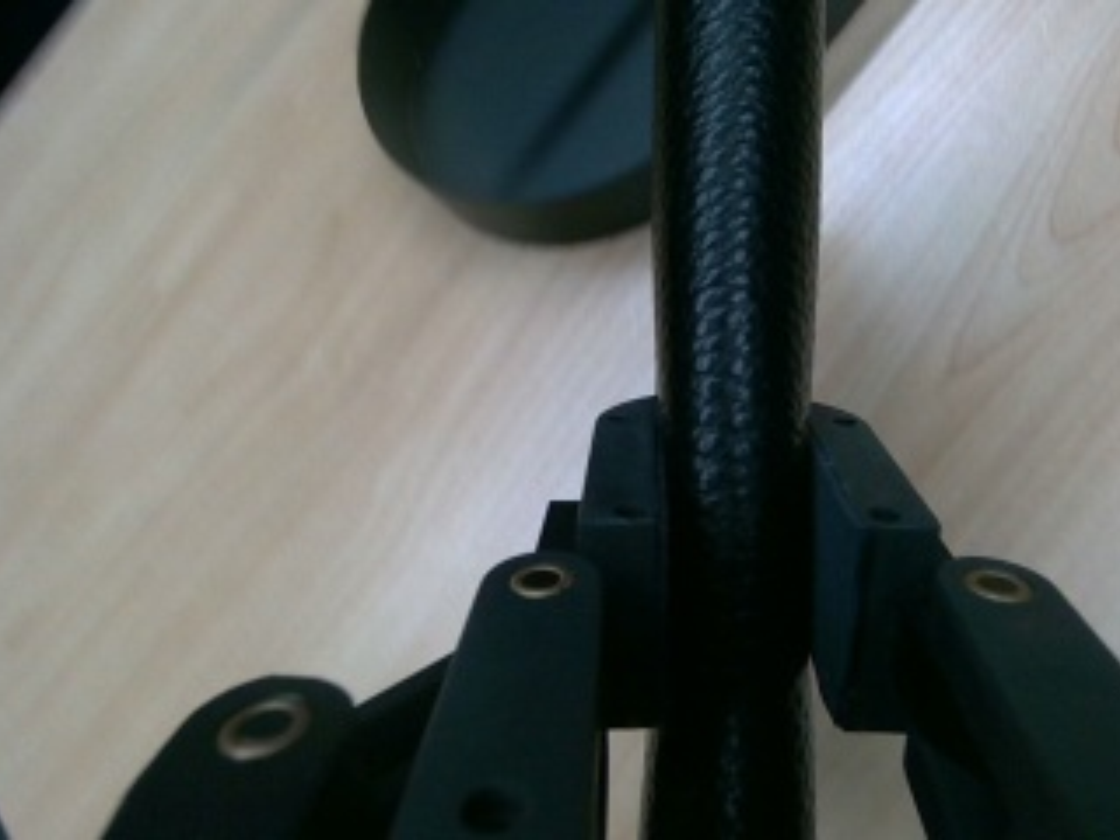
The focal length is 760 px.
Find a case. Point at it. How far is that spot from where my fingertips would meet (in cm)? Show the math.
Where the fingertips would meet: at (716, 471), depth ≈ 11.4 cm
Case: at (736, 211), depth ≈ 9.2 cm
Forward = object depth - fingertip depth = 9.2 - 11.4 = -2.2 cm
Right of the fingertips ≈ 0.1 cm
Down from the fingertips ≈ -3.3 cm
Distance = √(forward² + right² + down²) = √((-2.2)² + 0.1² + (-3.3)²) = 4.0 cm
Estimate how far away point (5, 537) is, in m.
0.31
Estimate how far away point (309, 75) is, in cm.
32.0
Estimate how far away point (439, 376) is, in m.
0.26
